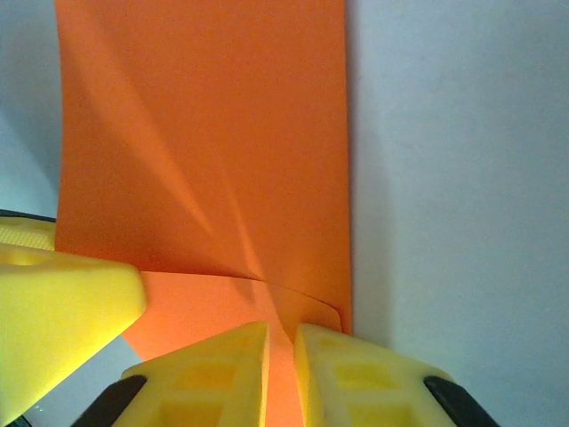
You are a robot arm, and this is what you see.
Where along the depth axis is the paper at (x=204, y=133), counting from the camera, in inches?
3.5
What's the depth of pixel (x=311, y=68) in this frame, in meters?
0.069
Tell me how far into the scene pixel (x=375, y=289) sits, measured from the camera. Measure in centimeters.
7.7
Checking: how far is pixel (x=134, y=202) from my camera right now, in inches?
4.4
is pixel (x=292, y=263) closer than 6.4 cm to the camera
nope
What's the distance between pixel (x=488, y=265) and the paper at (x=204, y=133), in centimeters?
7.0
